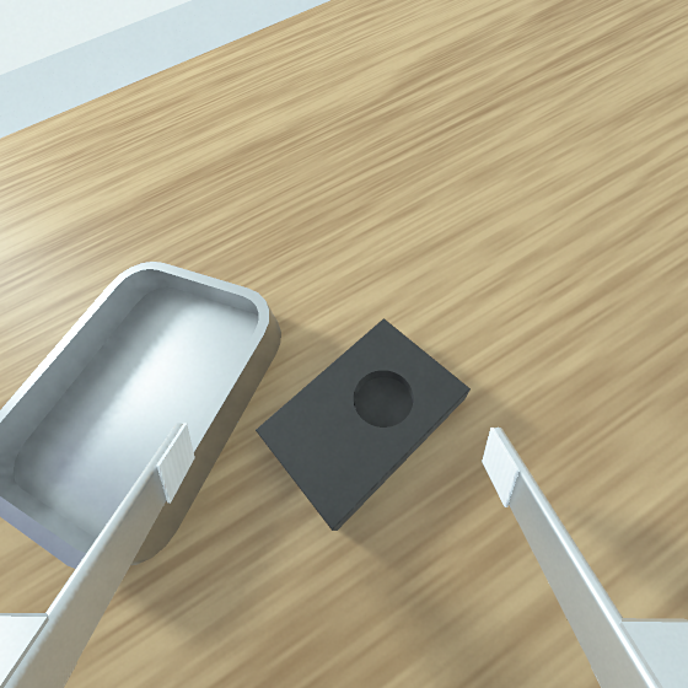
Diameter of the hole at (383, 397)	2.2 cm
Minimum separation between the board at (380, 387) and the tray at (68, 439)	1.4 cm
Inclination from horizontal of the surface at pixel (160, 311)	0 deg
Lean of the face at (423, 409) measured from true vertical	90 deg
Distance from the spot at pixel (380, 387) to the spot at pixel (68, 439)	13.6 cm
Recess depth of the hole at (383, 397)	0.7 cm
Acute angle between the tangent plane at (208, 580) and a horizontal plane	0 deg
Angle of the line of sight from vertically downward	29 deg
